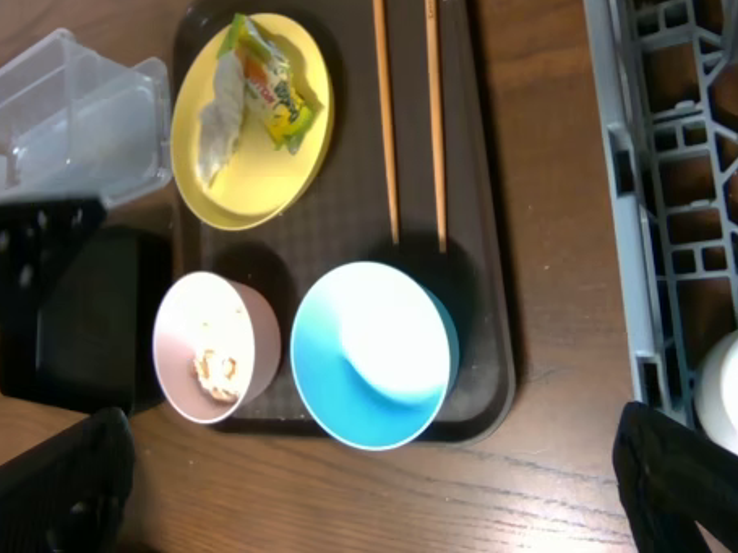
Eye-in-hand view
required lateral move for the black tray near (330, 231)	left
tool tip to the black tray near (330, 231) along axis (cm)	31.4
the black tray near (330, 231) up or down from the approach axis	down
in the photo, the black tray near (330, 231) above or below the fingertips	above
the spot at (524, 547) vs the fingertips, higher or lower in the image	lower
